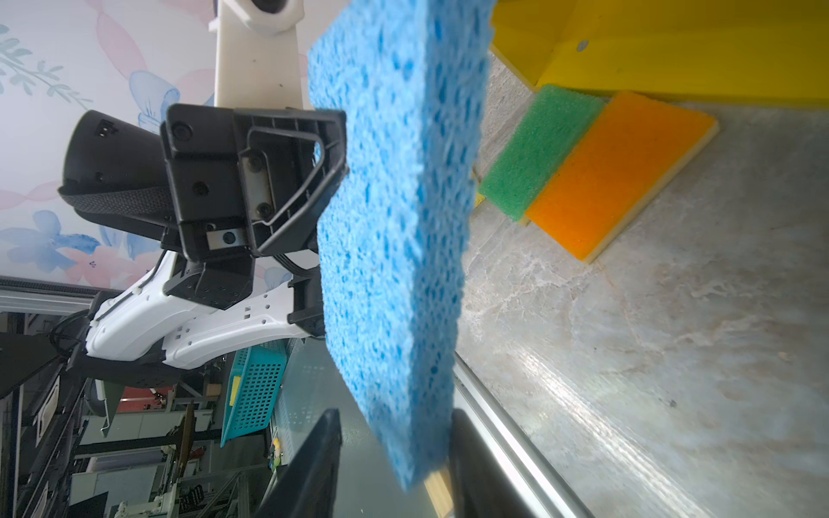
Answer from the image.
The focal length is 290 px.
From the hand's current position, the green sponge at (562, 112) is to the right.
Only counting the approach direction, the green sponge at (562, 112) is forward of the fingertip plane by 9.2 in.
